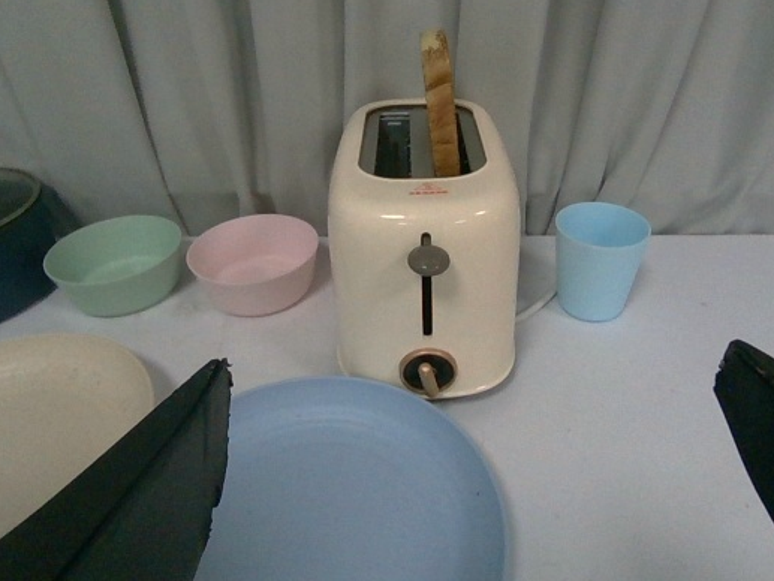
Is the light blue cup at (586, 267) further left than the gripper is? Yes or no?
no
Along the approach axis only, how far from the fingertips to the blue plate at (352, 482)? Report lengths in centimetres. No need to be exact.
about 17 centimetres
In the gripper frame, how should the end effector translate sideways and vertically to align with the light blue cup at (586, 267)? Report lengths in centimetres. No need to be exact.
right 14 centimetres, down 20 centimetres
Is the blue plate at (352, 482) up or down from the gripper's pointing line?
down
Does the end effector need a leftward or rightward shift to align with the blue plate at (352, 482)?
left
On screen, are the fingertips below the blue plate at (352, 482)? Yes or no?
no
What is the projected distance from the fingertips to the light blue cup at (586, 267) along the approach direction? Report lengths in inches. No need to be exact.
about 13 inches
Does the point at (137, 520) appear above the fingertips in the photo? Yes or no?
no
